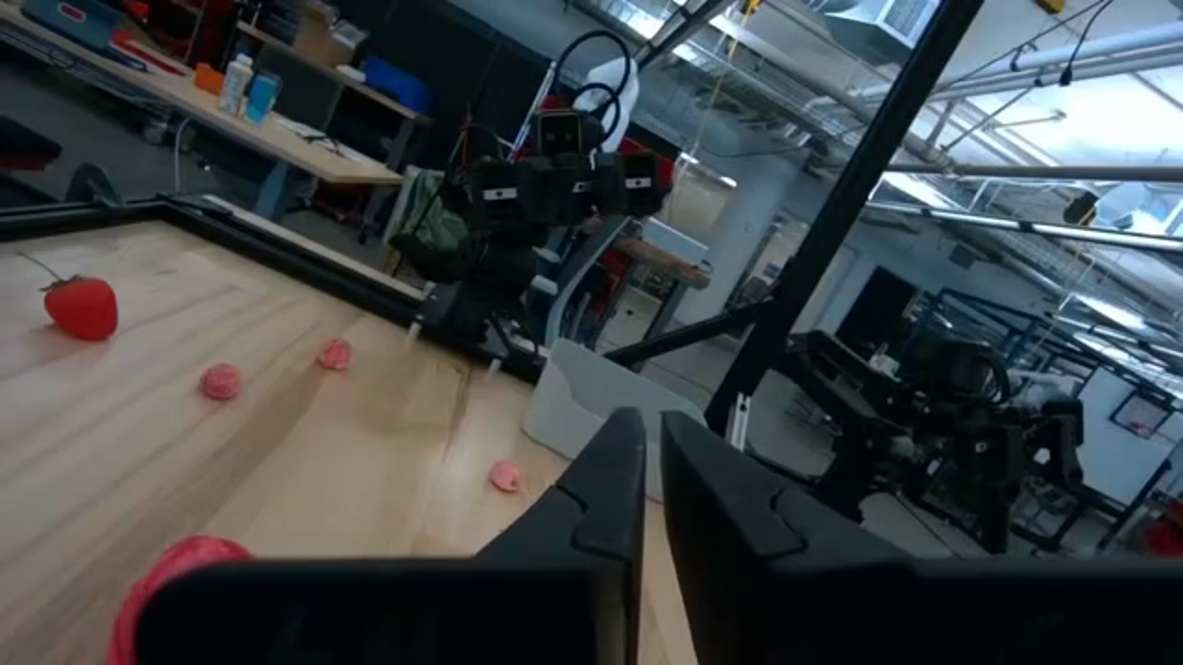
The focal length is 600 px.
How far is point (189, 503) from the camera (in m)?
0.329
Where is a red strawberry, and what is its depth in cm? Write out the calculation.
Location: (80, 298)
Opposite edges: (81, 278), (81, 338)
Size in pixels = 338 - 278 = 60 px
Physical size ≈ 4.4 cm
Depth = focal length · physical size / size in pixels = 600 · 4.4 / 60 = 44.0 cm
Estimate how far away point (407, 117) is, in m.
4.186
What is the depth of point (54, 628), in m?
0.240
